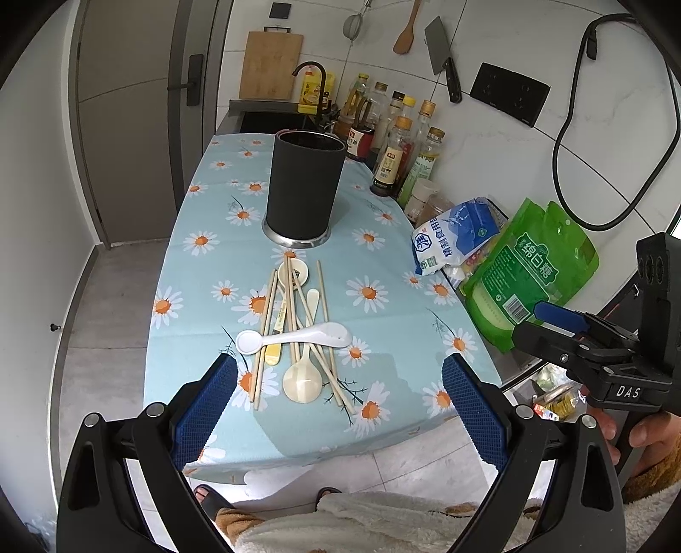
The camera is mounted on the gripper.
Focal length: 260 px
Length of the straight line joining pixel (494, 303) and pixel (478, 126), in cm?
roughly 34.4 centimetres

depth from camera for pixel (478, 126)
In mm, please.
roughly 399 millimetres

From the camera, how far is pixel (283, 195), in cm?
roughly 36.2 centimetres

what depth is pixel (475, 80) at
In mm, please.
roughly 361 millimetres

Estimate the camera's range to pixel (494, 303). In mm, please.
roughly 364 millimetres

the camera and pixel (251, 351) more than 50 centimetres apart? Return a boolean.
false

